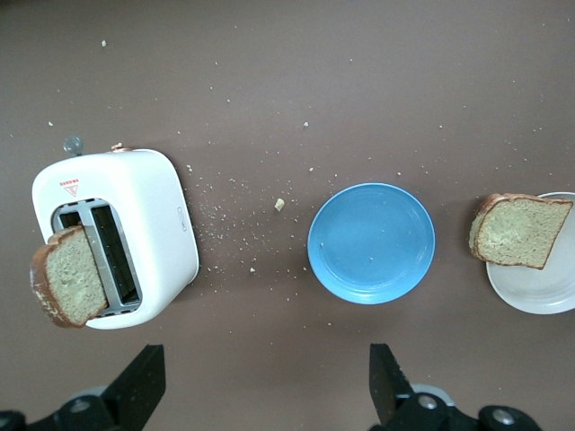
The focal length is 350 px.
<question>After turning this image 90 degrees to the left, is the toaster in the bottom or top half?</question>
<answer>bottom</answer>
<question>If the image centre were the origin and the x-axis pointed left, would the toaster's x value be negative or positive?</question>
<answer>positive</answer>
